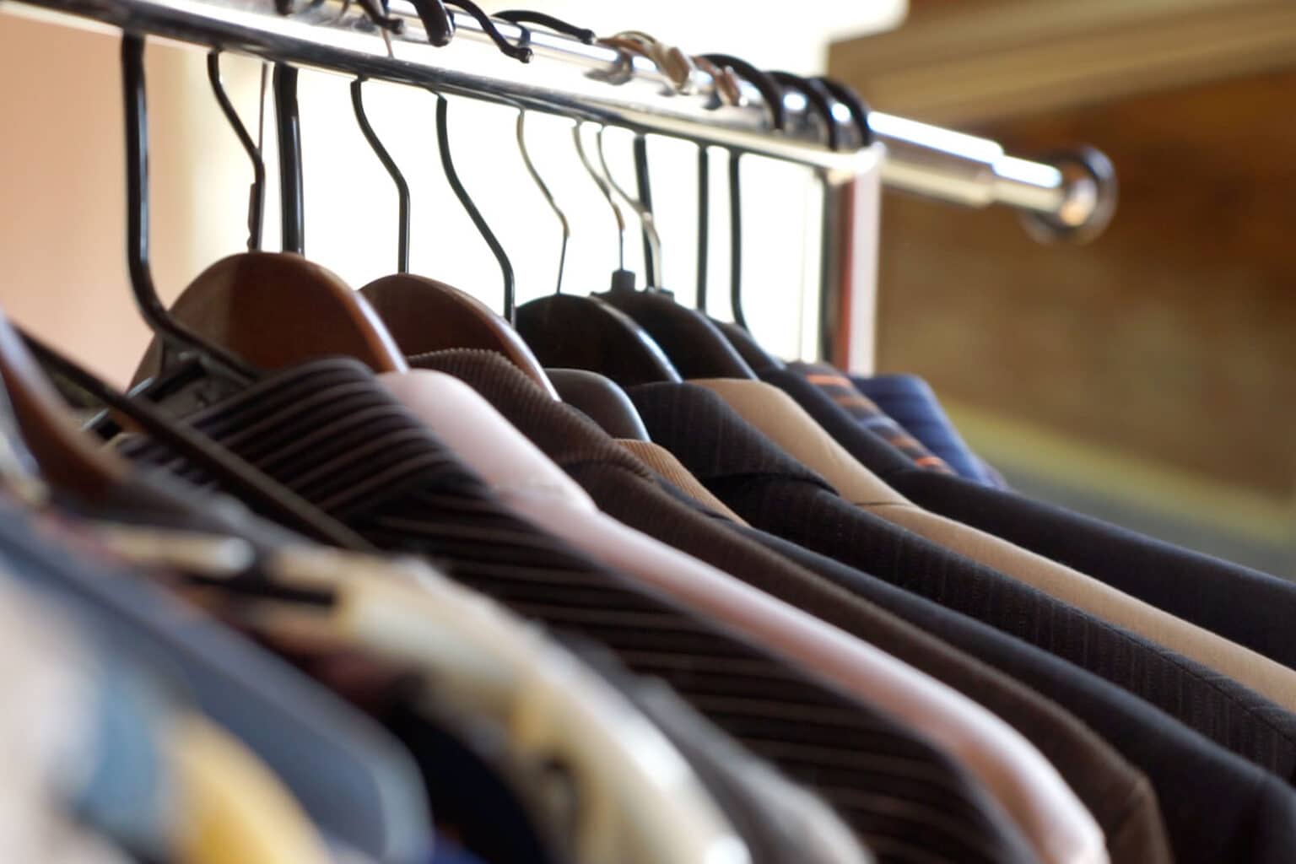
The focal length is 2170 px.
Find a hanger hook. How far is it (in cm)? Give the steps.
Pixel: (142, 222)
Edge pixels: (123, 33), (186, 351)
Size in the image = sqrt((186 - 123)**2 + (351 - 33)**2) = 324 px
Physical size ~ 10.0 cm
Depth = focal length * physical size / size in the image = 2170 * 10.0 / 324 = 67.0 cm
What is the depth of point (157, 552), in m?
0.472
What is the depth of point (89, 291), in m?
0.991
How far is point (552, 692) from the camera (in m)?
0.452
